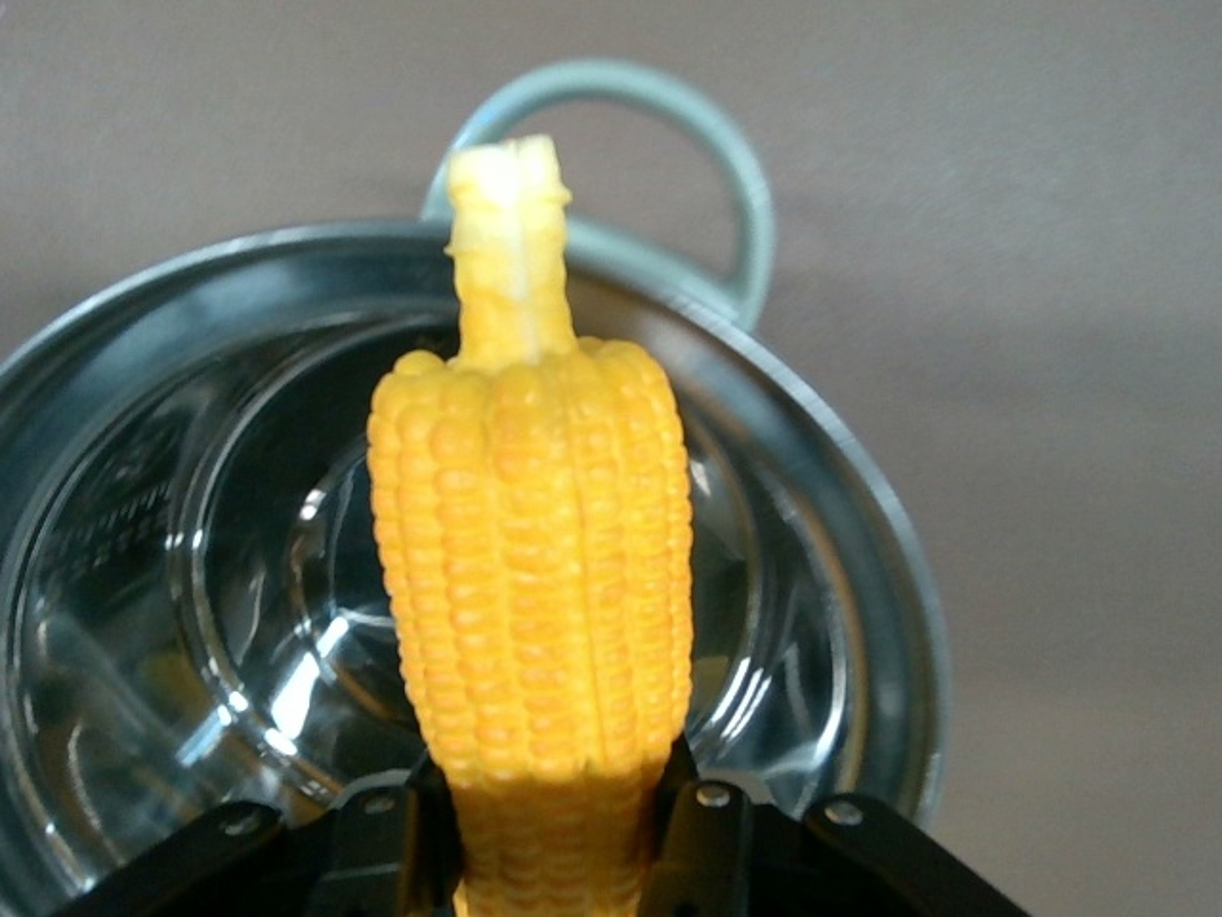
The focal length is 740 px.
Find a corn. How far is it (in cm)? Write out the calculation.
Position in the image: (529, 591)
Endpoints: (378, 545), (692, 517)
Apparent span = √((692 - 378)² + (545 - 517)²) = 315 px
True span ≈ 5.0 cm
Depth = focal length · true span / apparent span = 740 · 5.0 / 315 = 11.7 cm
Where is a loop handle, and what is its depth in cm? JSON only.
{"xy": [737, 191], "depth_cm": 26.4}
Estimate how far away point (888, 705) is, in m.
0.17
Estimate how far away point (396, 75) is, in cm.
25.2
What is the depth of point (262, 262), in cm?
14.0
